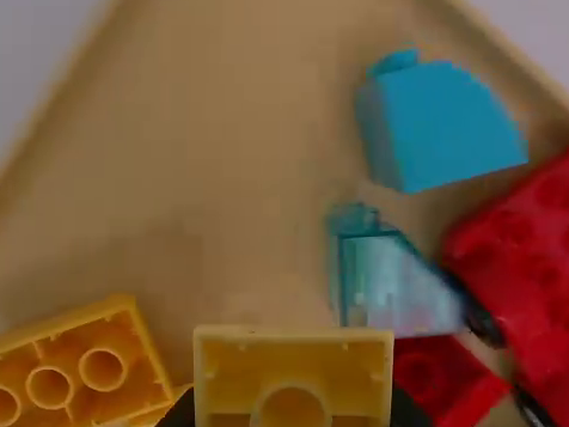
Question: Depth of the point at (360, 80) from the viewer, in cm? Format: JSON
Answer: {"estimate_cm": 14.4}

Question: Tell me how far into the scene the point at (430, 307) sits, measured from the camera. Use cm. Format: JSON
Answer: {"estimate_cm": 12.6}

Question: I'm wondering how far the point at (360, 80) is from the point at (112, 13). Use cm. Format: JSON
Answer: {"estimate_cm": 7.5}

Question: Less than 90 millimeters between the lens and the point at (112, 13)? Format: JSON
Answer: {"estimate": false}

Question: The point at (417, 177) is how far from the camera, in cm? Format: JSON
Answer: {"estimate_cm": 11.8}

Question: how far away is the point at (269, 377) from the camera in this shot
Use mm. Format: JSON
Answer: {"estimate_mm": 74}

